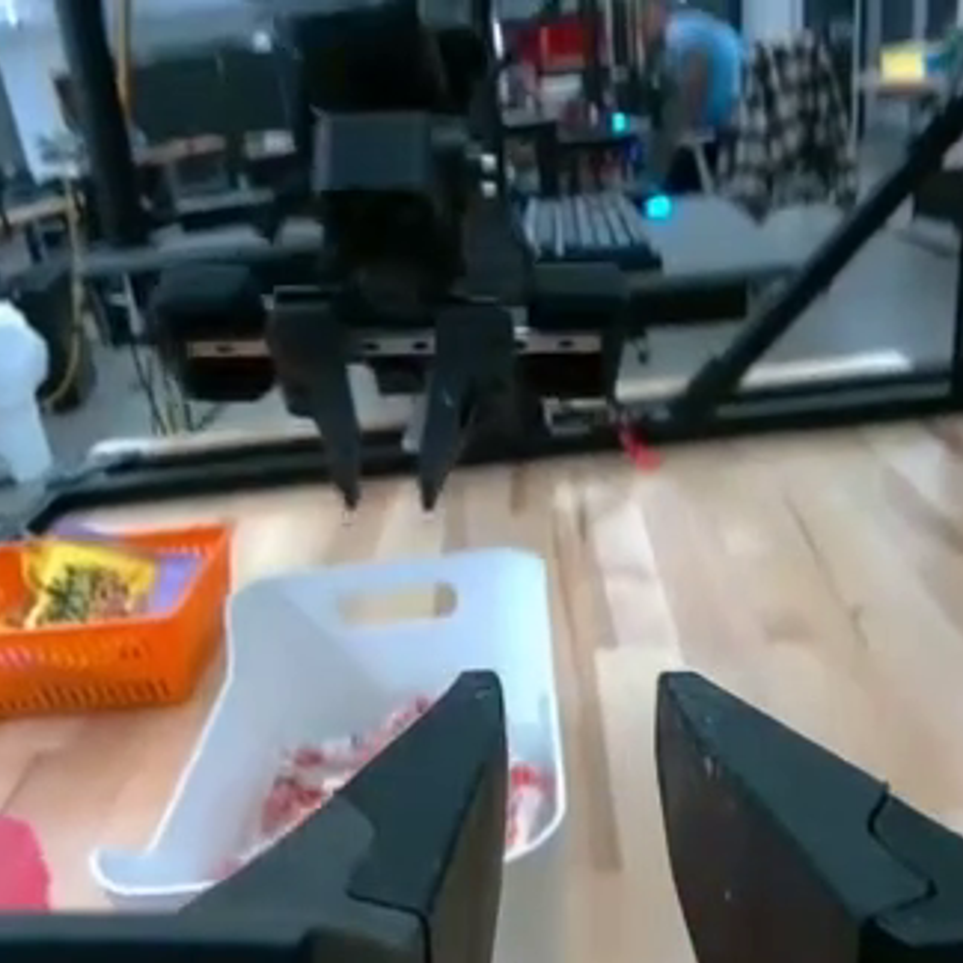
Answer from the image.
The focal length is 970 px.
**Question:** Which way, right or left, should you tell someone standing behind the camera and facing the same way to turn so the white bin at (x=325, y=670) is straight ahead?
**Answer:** Left.

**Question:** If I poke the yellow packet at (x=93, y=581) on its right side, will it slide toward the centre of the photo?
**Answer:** No.

